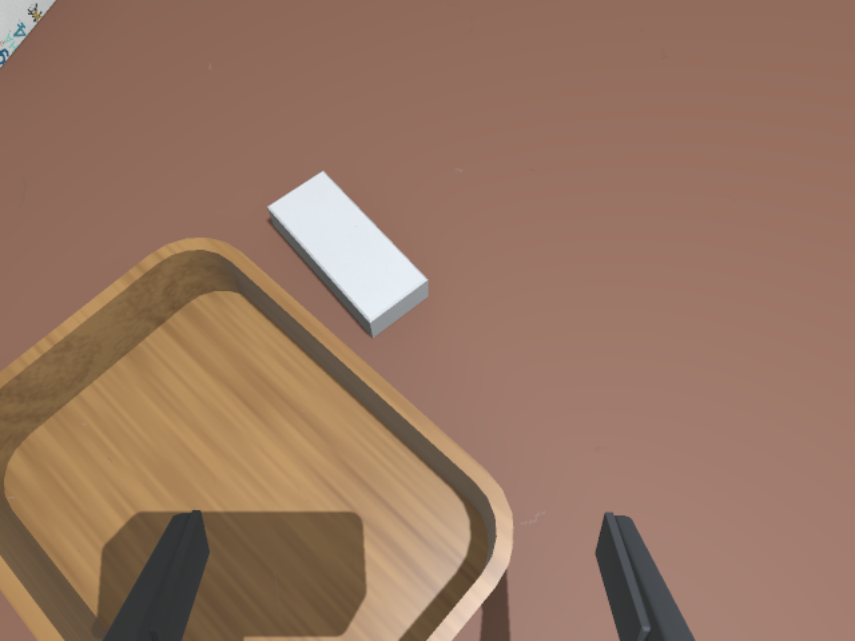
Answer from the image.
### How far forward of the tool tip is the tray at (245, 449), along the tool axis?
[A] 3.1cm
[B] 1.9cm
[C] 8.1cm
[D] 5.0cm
C

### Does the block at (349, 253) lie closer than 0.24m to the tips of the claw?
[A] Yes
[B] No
A

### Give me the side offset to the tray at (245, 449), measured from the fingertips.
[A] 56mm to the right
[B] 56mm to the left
B

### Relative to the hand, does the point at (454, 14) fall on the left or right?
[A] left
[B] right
B

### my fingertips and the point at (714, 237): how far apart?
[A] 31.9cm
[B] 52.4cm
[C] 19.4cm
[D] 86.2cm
C

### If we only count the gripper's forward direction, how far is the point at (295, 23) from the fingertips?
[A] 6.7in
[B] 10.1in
B

